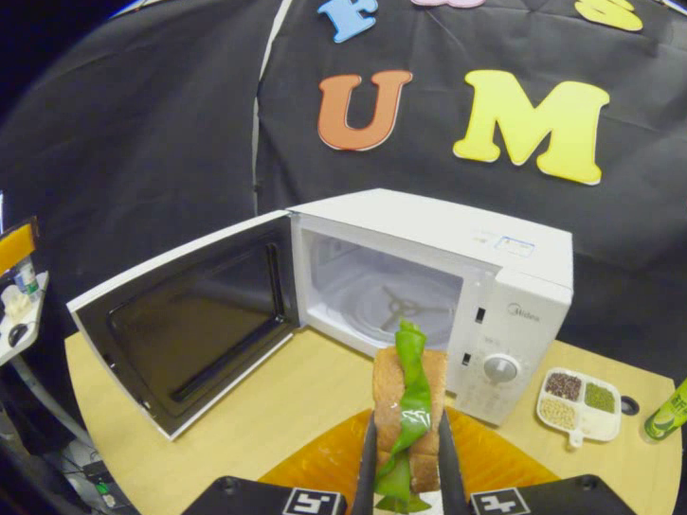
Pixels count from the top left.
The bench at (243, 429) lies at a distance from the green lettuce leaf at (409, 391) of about 0.34 m.
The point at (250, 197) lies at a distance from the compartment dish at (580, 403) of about 1.27 m.
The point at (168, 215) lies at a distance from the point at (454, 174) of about 0.99 m.
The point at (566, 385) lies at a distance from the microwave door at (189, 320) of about 0.59 m.
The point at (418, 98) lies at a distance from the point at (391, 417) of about 0.79 m.
